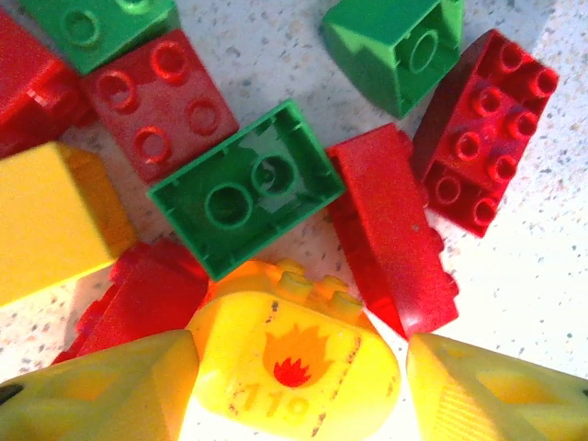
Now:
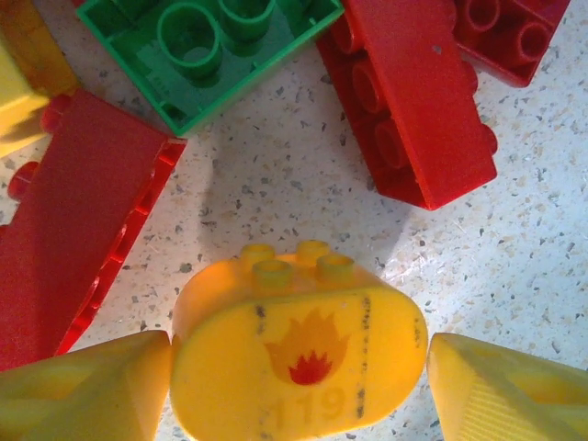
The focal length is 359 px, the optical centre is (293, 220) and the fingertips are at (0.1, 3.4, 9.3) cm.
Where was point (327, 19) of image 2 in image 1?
[333, 197]
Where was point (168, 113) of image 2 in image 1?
[209, 264]
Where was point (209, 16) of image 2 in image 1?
[245, 193]
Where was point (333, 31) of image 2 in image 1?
[338, 200]
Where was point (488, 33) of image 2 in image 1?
[452, 201]
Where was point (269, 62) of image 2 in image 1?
[289, 229]
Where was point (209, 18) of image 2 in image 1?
[245, 195]
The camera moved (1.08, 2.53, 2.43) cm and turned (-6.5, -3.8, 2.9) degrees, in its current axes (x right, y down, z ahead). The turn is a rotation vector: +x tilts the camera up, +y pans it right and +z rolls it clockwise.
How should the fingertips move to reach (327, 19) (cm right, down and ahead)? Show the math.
In image 1: (333, 197)
Lens distortion: small
Without the rotation = (333, 197) rotated by (6.5, 3.8, -2.9) degrees = (356, 153)
Parallax in y = 153 − 19 = 134 px
Pixels from centre = 153 − 220 = -67 px
Depth = (focal length × move down − pixels from centre × move ahead) / parallax = (359 × 2.53 − (-67) × 2.43) / 134 = (908.27 − (-162.81)) / 134 = 1071.08 / 134 = 8.0 cm
Right of the camera = (x − centre x) × depth / focal length = (327 − 293) × 8.0 / 359 = 0.8 cm
Down from the camera = (y − centre y) × depth / focal length = (19 − 220) × 8.0 / 359 = -4.5 cm
From the fingertips = (right, down, depth) − fingertips = (0.8, -4.5, 8.0) − (0.1, 3.4, 9.3) = (0.7, -7.9, -1.3) cm
If I closed now, would that point be between the fingertips? no
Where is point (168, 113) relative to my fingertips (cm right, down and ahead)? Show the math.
In image 1: (209, 264)
Lens distortion: small
Without the rotation = (209, 264) rotated by (6.5, 3.8, -2.9) degrees = (236, 226)
Parallax in y = 226 − 113 = 113 px
Pixels from centre = 226 − 220 = 6 px
Depth = (focal length × move down − pixels from centre × move ahead) / parallax = (359 × 2.53 − 6 × 2.43) / 113 = (908.27 − 14.58) / 113 = 893.69 / 113 = 7.9 cm
Right of the camera = (x − centre x) × depth / focal length = (168 − 293) × 7.9 / 359 = -2.8 cm
Down from the camera = (y − centre y) × depth / focal length = (113 − 220) × 7.9 / 359 = -2.4 cm
From the fingertips = (right, down, depth) − fingertips = (-2.8, -2.4, 7.9) − (0.1, 3.4, 9.3) = (-2.9, -5.8, -1.4) cm
If I closed now, would that point be between the fingertips? no
